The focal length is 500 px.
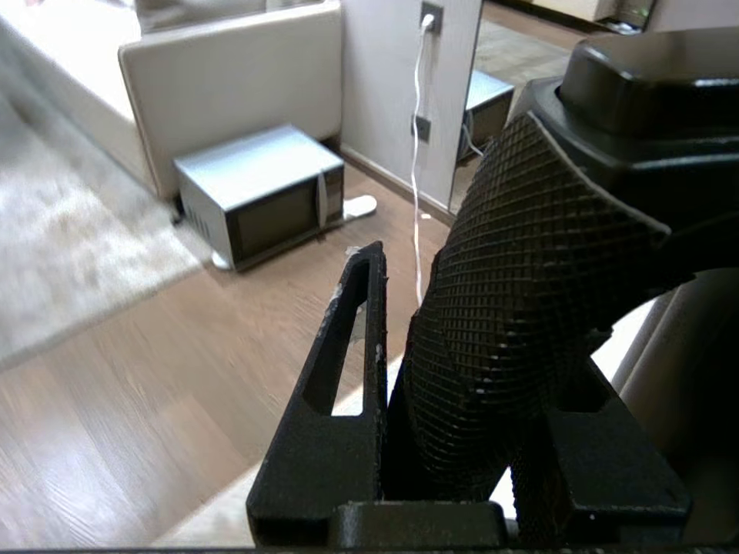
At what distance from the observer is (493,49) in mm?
3590

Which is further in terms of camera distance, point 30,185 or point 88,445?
point 30,185

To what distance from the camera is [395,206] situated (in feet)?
6.883

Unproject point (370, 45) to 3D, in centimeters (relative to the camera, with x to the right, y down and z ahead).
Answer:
(0.8, -86.9, 187.8)

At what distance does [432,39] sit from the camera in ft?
5.441

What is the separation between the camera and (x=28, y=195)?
2086 millimetres

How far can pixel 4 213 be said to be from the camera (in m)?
1.996

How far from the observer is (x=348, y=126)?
7.182ft

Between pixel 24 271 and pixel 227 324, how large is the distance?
0.770 m

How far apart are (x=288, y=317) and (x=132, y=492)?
0.660 metres

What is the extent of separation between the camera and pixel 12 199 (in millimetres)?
2064

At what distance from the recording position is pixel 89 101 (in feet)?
6.314

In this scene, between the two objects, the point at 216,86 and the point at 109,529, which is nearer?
the point at 109,529

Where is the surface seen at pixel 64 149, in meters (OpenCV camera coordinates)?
(-1.398, -0.586, 2.347)

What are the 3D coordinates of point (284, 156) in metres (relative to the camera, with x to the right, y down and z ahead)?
(-0.304, -0.436, 1.820)

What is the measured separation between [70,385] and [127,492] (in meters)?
0.399

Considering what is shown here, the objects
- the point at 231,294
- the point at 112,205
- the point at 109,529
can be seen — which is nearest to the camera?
the point at 109,529

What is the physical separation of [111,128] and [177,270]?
0.589 metres

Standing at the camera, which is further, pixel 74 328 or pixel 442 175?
pixel 442 175

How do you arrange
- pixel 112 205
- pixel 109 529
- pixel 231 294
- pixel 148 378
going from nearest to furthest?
pixel 109 529, pixel 148 378, pixel 231 294, pixel 112 205

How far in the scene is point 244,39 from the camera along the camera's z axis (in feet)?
5.540

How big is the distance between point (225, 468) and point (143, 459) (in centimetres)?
21.4

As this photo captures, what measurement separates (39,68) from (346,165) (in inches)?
55.75
